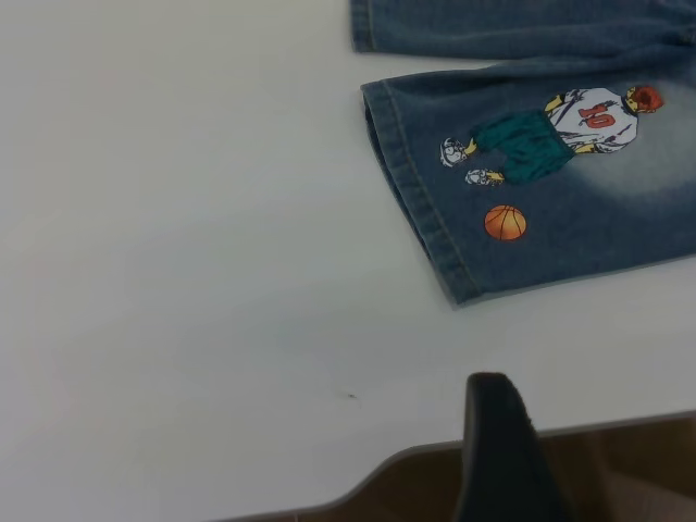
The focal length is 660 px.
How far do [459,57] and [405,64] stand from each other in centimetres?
3.4

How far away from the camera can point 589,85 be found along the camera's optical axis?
1.334ft

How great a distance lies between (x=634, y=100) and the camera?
40.1cm

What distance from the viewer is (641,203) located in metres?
0.38

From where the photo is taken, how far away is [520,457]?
0.10m

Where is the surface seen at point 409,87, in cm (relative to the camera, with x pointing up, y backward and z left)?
(11.0, -40.4, -3.2)

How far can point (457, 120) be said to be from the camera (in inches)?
15.83

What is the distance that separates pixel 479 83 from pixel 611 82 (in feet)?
0.26

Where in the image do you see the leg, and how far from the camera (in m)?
[544, 163], 0.388 m

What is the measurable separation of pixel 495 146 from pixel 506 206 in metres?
0.04

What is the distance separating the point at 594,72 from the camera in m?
0.41

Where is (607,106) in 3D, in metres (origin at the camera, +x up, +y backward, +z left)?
(0.097, -0.401, -0.149)

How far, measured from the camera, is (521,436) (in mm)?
101

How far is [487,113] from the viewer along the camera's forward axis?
0.41 meters

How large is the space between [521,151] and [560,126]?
0.098 feet
